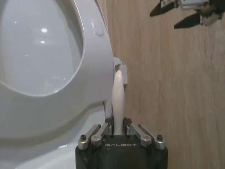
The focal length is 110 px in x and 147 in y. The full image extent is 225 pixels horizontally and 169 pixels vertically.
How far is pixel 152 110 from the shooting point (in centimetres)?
60.1

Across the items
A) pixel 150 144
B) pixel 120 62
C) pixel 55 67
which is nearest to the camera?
pixel 150 144

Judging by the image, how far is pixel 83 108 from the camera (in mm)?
273

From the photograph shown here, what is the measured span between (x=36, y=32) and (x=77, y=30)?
4.45 inches

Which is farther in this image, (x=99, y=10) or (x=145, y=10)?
(x=145, y=10)

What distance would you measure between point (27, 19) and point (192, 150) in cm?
66.3

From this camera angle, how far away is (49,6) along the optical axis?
337mm

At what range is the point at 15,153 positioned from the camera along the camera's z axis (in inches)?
8.50

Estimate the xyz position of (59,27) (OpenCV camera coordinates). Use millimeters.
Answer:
(-161, -133, 342)

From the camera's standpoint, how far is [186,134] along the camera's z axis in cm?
47.6

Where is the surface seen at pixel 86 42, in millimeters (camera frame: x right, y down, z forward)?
(-67, -83, 291)

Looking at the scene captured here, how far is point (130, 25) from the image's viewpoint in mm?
671

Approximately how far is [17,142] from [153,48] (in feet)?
1.883

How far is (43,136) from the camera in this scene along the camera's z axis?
9.31 inches

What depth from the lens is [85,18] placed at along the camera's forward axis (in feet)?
1.021

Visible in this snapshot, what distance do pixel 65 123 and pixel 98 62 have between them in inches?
5.36

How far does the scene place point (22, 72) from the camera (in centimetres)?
26.6

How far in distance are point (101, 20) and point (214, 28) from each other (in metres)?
0.389

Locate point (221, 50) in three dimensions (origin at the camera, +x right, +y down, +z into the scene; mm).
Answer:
(366, -89, 376)

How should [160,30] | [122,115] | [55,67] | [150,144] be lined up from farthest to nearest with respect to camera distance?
[160,30]
[55,67]
[122,115]
[150,144]

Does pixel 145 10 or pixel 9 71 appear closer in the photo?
pixel 9 71

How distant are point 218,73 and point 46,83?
21.42 inches

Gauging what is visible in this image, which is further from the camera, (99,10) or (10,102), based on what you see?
(99,10)
